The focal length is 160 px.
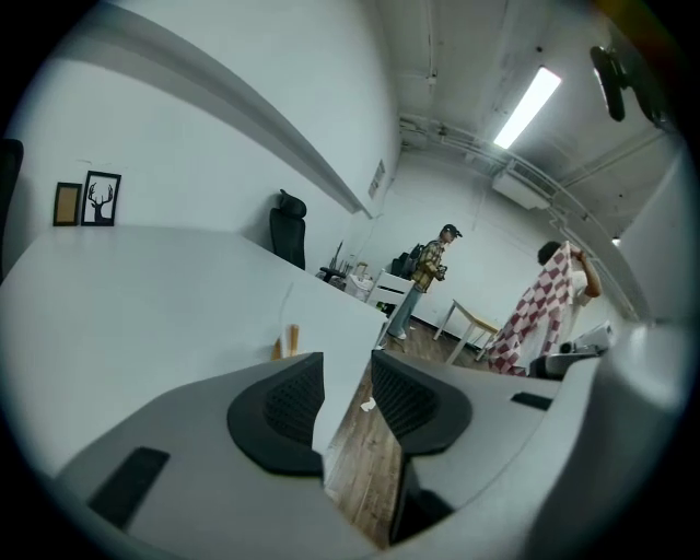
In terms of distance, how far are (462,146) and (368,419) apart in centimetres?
329.5

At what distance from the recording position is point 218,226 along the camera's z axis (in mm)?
754

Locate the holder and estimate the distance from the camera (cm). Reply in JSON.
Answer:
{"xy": [290, 340], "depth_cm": 26.6}

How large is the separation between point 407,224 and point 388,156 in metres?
1.11

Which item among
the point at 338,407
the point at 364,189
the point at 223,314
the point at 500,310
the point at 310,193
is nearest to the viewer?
the point at 338,407

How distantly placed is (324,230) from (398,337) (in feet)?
5.25

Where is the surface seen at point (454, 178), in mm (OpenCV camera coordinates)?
(1777, -1619, 2254)

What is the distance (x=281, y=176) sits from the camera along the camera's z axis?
97.5 centimetres

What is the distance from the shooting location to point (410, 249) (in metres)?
2.64

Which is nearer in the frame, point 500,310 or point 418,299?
point 418,299

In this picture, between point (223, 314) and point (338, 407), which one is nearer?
point (338, 407)

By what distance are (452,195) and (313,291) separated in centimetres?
288.4

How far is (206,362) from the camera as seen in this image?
0.17 m

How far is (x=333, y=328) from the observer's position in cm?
40.7

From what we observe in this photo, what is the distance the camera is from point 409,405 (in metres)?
0.06

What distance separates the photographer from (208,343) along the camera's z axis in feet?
0.65

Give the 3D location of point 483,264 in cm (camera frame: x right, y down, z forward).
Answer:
(222.8, -18.2, 226.3)

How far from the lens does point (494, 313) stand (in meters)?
2.25
